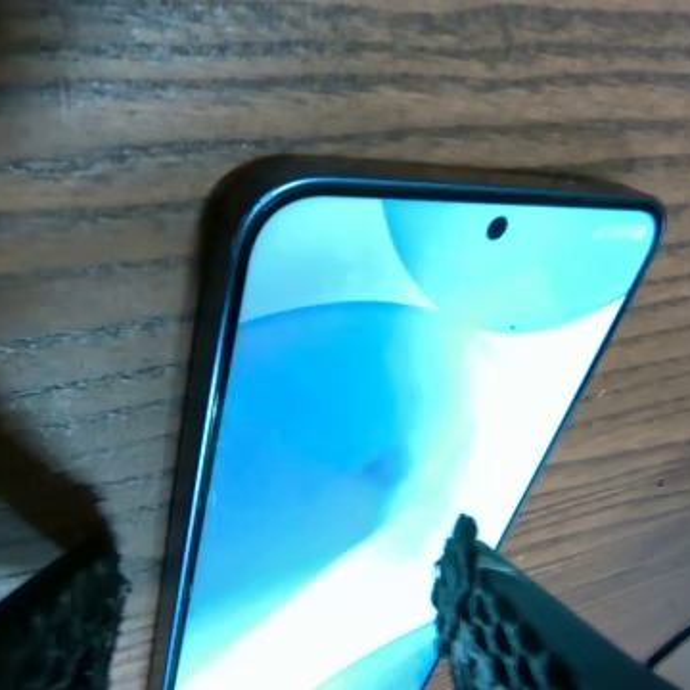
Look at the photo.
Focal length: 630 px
[request] How far in the gripper's pointing direction does the phone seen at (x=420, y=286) lie beyond the fingertips? Tell me briefly.
[reply] 0.3 inches more.
[request] Figure out if the end effector must move up or down in its own image frame to point at the phone. Answer in a sentence.
[reply] Shift up.
[request] Side offset from my fingertips to the phone? Tell me briefly.
[reply] Probably 0.7 inches right.
